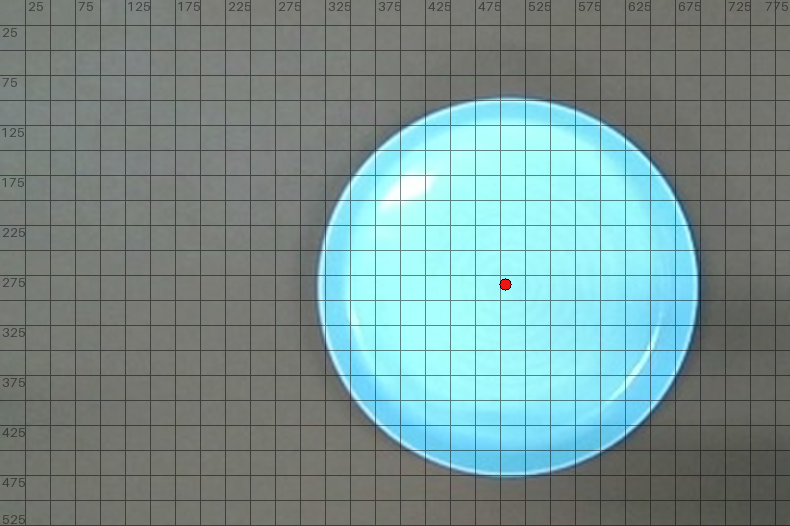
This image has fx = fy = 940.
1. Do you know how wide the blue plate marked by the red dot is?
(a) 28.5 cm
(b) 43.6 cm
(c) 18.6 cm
(c)
